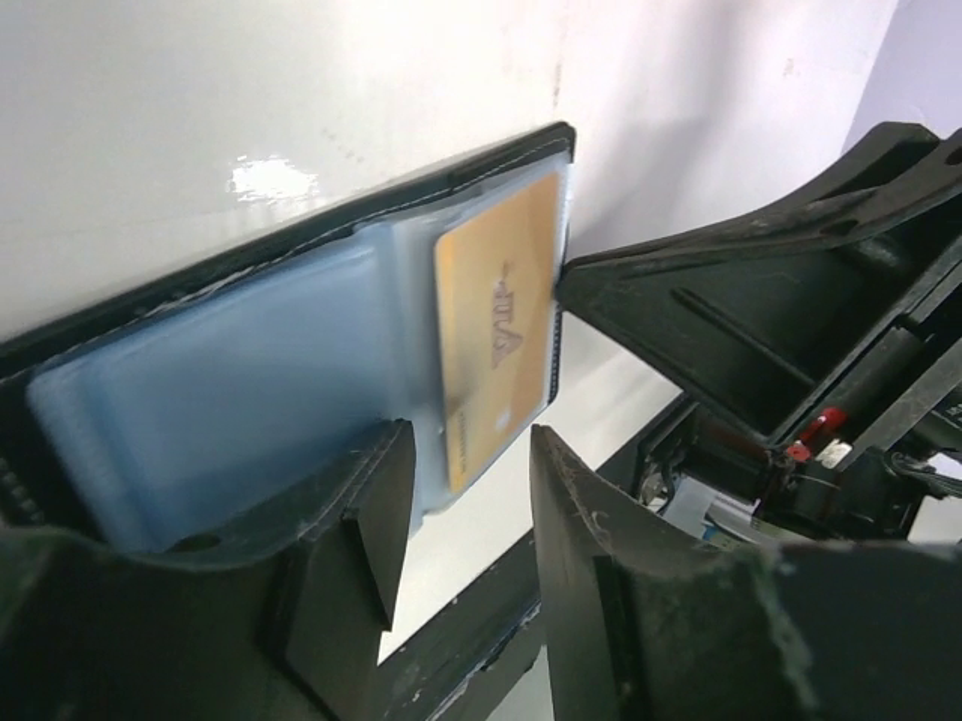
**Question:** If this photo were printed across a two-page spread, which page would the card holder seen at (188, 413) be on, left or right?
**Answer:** Left

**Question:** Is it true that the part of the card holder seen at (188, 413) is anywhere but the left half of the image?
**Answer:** No

